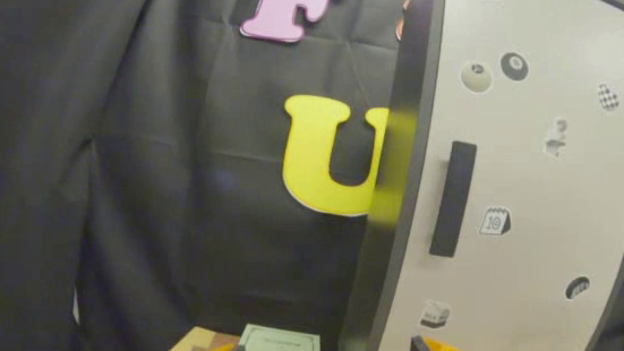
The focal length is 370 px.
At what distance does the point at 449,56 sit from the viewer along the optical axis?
43.3 cm

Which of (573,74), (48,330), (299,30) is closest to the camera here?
(573,74)

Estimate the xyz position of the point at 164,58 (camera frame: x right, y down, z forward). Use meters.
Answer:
(-0.437, -0.387, 0.953)

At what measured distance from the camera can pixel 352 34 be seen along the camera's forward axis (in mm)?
1018

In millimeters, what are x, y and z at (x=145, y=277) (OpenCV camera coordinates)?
(-476, 333, 920)

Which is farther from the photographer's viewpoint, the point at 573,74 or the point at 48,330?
the point at 48,330

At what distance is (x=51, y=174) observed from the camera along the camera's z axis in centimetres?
75.0

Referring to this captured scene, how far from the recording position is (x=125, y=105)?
3.074ft

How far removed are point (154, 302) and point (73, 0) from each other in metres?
0.99

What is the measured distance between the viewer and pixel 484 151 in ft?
1.42

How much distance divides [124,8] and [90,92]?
0.32 m

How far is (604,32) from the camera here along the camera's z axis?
42.1 centimetres

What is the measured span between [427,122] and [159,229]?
31.45 inches

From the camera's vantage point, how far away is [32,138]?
0.68 m

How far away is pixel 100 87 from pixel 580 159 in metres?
1.13

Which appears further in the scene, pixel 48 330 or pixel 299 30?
pixel 299 30

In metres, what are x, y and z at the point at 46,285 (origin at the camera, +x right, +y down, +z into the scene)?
(-0.698, 0.332, 0.721)

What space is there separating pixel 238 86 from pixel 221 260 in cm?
54.8

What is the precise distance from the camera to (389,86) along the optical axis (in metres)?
0.99

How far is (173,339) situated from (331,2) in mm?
1272

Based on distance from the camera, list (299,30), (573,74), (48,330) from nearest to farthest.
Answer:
1. (573,74)
2. (48,330)
3. (299,30)

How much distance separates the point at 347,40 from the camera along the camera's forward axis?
101.5cm
